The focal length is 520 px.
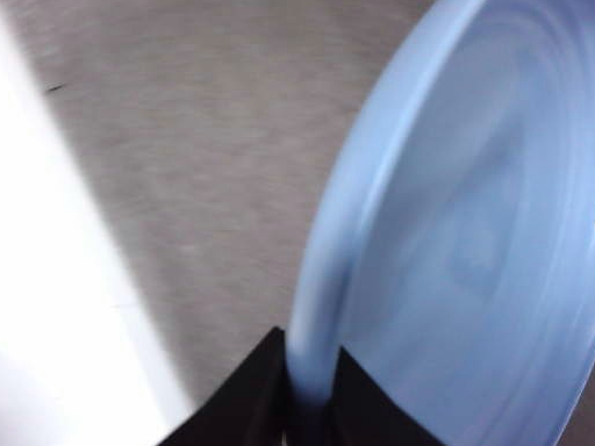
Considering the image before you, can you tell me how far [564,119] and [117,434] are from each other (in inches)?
9.62

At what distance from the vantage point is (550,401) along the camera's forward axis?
0.19 meters

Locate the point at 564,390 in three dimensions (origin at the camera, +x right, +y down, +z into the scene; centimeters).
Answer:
(9.6, 6.0, 19.0)

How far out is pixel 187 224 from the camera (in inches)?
11.33

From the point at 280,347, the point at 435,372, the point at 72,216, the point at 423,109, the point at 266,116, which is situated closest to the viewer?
the point at 280,347

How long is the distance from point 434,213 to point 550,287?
6.9cm

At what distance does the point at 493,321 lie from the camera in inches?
6.95

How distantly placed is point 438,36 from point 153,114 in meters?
0.24

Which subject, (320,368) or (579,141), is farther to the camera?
(579,141)

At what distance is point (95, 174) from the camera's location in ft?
0.94

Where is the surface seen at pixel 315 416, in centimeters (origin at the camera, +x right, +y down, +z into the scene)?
(0.3, 3.3, 9.1)

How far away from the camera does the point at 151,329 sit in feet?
0.91

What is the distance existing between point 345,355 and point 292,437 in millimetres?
18

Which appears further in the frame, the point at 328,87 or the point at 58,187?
the point at 328,87

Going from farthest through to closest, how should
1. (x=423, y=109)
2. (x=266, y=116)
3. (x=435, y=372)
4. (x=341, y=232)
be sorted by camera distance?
(x=266, y=116), (x=435, y=372), (x=423, y=109), (x=341, y=232)

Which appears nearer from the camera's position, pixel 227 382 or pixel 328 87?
pixel 227 382

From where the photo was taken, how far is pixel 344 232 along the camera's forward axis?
8.2 cm

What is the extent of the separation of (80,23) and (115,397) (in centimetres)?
21.0

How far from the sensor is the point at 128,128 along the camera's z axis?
0.29 meters

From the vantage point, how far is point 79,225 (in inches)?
11.08

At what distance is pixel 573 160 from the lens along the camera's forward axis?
181 mm

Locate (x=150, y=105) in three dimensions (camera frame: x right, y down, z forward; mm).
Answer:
(-84, -67, 299)

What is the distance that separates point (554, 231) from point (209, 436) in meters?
0.15
